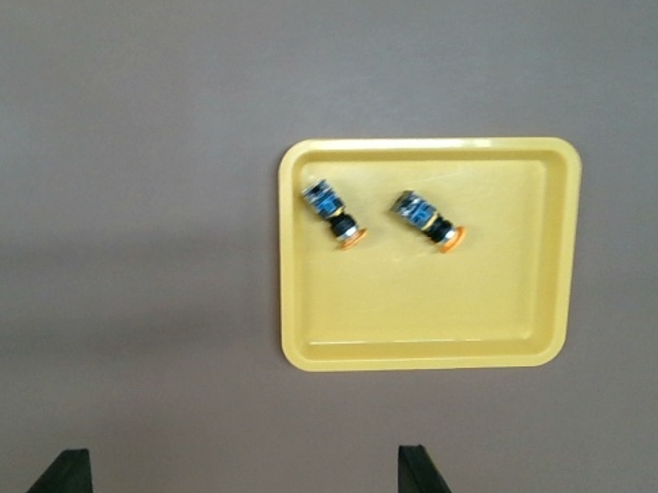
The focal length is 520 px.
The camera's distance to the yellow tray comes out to 624 millimetres.
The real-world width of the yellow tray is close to 336 millimetres.
